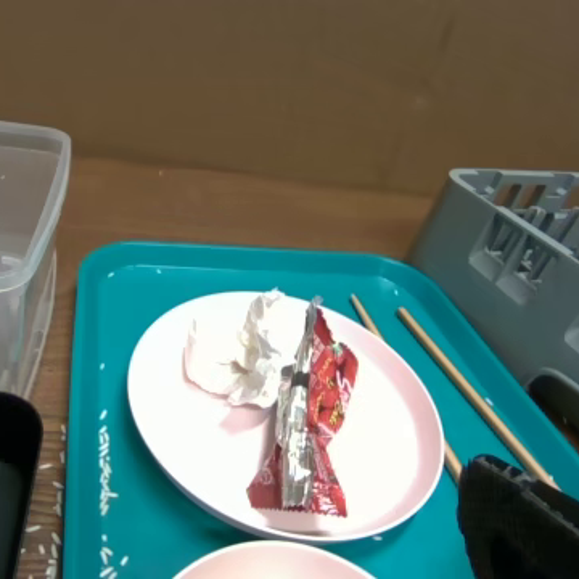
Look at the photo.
Q1. Gripper needs to go left or right to reach the red snack wrapper? Reply in plain English.
A1. It's right for the red snack wrapper.

Q2. How much more must the gripper move forward for its fingers to be level with the red snack wrapper? I need it in millimetres. No need to be exact. Reply in plain English.
A2. Estimated 208 mm.

Q3. whats the distance to the plate at column 208, row 439 from the gripper fingers
I need it in millimetres. No need to be exact. Reply in plain English.
A3. The fingertips are 199 mm from the plate at column 208, row 439.

